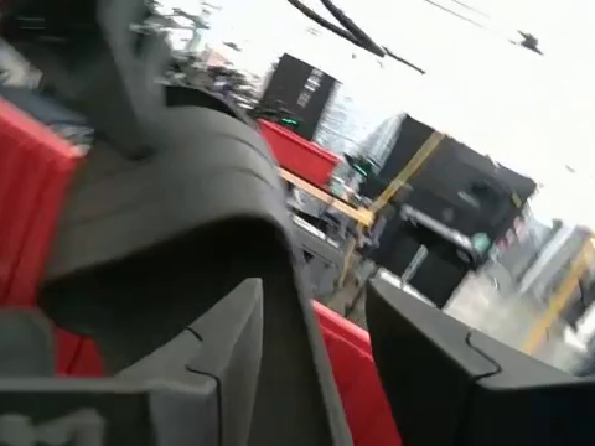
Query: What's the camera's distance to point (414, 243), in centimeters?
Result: approximately 259.0cm
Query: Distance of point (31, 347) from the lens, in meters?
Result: approximately 0.261m
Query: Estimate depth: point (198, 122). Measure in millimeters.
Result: approximately 164mm
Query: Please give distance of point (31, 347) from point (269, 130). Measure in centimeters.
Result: approximately 213.9cm
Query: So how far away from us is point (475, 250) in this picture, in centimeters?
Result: approximately 229.6cm
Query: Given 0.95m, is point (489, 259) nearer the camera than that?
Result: no
